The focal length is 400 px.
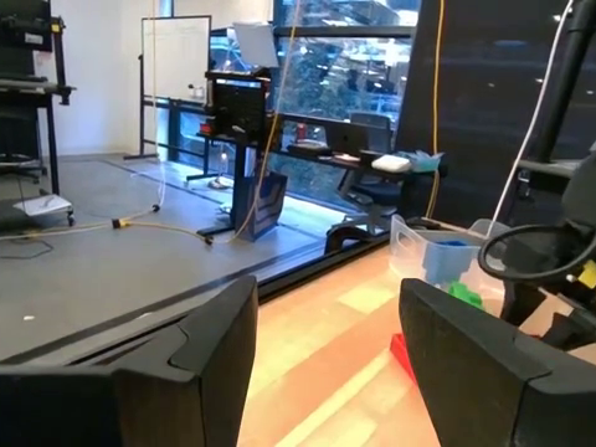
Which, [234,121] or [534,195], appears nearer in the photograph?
[534,195]

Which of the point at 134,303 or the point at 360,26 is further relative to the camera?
the point at 360,26

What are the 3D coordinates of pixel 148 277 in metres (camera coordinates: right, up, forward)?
(-0.852, -0.307, 2.249)

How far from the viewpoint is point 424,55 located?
2705 millimetres

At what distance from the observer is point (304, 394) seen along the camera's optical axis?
1.135 ft

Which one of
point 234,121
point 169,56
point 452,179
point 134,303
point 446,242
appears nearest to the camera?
point 446,242

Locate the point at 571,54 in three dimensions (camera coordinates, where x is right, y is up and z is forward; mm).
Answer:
(602, 373, 903)

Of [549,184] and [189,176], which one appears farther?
[189,176]

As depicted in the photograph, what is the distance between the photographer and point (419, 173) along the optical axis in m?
2.264

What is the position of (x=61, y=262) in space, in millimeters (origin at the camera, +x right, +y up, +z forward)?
(-1375, -227, 2269)

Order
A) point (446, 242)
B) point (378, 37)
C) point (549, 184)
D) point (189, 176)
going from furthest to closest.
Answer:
point (189, 176) > point (378, 37) > point (549, 184) > point (446, 242)

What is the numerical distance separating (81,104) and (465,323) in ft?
15.990

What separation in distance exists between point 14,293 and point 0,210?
1087 mm

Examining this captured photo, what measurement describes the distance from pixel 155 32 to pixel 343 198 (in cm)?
241.7

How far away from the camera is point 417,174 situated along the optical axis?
7.408 feet

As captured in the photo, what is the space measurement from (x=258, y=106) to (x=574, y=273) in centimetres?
227.2

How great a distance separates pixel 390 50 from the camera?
10.660ft

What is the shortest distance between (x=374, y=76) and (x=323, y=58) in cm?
51.1

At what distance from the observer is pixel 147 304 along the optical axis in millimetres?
1980

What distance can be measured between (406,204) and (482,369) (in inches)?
99.16

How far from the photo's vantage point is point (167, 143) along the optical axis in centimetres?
451.6

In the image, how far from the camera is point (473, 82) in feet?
8.410

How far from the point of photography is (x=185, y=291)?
7.110 feet
